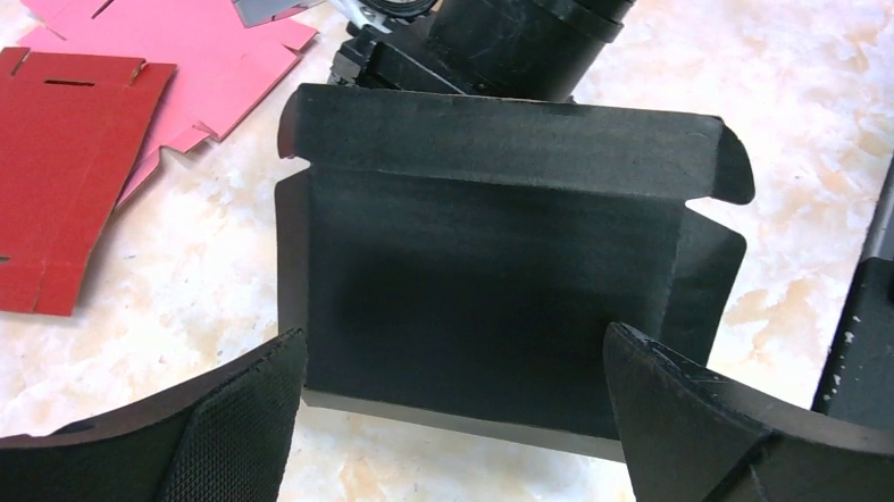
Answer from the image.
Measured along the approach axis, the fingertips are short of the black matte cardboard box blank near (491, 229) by 24 millimeters.
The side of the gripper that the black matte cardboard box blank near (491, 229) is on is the right.
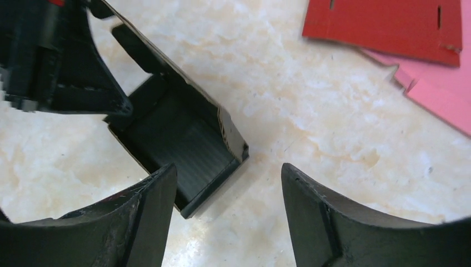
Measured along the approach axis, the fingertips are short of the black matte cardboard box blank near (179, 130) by 93 millimeters.
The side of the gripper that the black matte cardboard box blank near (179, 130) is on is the left.
